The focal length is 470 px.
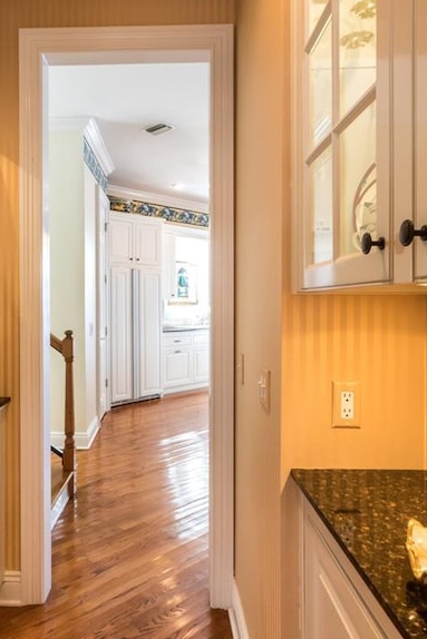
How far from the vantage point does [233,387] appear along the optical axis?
2.10 m

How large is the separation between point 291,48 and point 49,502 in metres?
2.06

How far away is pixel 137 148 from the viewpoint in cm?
457

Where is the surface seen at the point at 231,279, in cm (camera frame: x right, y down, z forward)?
(7, -18, 207)

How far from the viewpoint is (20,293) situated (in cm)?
201

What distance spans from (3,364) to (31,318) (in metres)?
0.25

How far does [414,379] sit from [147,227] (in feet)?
17.7

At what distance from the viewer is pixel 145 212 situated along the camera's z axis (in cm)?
627

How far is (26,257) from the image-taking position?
6.58 ft

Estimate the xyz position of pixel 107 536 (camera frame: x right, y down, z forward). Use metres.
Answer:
(-0.61, 1.22, 2.70)

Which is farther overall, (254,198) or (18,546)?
(18,546)

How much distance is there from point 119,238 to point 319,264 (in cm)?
502

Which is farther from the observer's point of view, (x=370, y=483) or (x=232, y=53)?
(x=232, y=53)

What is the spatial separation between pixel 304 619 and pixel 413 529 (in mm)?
511

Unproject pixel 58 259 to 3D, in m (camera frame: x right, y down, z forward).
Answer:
(-1.40, -0.54, 4.04)

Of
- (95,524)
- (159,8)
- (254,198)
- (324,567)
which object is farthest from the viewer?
(95,524)

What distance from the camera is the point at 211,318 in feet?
6.88

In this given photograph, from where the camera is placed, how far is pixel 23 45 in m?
1.94

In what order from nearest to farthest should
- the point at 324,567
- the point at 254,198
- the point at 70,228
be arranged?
the point at 324,567 < the point at 254,198 < the point at 70,228

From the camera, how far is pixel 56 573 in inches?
91.7

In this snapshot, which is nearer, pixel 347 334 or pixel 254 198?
pixel 347 334

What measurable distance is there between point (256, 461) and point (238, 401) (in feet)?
1.54

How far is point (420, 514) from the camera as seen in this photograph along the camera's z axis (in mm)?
1052
